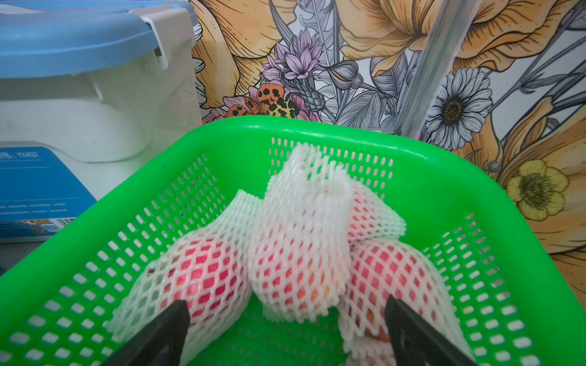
(1) Which horizontal and vertical shift centers the end effector on the bright green plastic lattice basket at 522,317 in cm? Round it. Don't use digits.
Solution: twelve centimetres right, one centimetre down
